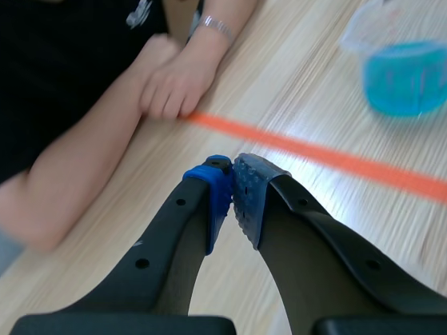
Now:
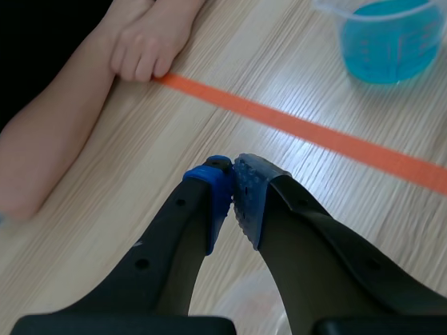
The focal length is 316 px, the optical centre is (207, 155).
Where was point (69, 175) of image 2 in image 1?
[95, 207]
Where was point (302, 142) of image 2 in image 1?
[332, 170]
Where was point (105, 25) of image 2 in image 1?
[137, 68]
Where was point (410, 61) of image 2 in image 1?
[432, 93]
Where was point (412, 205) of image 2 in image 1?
out of view
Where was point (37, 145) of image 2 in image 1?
[69, 174]
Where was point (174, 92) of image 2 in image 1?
[201, 128]
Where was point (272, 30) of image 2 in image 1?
[293, 73]
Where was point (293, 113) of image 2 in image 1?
[321, 143]
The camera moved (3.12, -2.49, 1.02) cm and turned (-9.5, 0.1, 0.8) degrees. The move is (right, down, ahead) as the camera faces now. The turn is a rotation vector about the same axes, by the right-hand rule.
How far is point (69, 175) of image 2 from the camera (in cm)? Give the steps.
In image 1: (95, 207)
Lens distortion: small
Corrected for the turn = (95, 207) rotated by (9.5, -0.1, -0.8) degrees = (96, 156)
Parallax in x = 96 - 69 = 27 px
Pixels from centre = 96 - 207 = -111 px
Depth = (focal length × move right - pixels from centre × move ahead) / parallax = (316 × 3.12 - (-111) × 1.02) / 27 = (985.92 - (-113.22)) / 27 = 1099.14 / 27 = 40.7 cm
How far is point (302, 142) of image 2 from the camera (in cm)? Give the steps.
In image 1: (332, 170)
Lens distortion: small
Corrected for the turn = (332, 170) rotated by (9.5, -0.1, -0.8) degrees = (332, 116)
Parallax in x = 332 - 302 = 30 px
Pixels from centre = 332 - 207 = 125 px
Depth = (focal length × move right - pixels from centre × move ahead) / parallax = (316 × 3.12 - 125 × 1.02) / 30 = (985.92 - 127.5) / 30 = 858.42 / 30 = 28.6 cm
